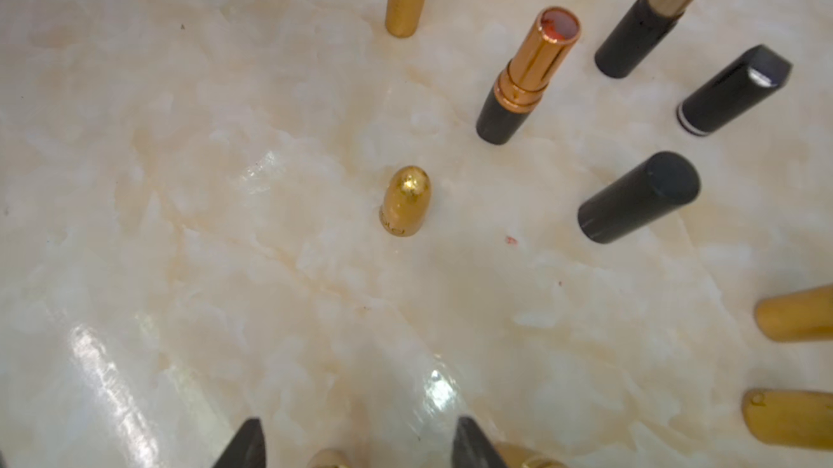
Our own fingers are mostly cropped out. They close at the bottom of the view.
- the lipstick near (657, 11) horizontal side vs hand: right
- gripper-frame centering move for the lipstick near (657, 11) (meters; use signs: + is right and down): 0.13, -0.08
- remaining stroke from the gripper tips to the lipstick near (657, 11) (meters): 0.14
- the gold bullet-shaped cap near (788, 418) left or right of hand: right
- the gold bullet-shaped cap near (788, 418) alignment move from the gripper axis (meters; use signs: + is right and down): 0.16, 0.05
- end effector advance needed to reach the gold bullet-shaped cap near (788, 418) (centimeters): 5
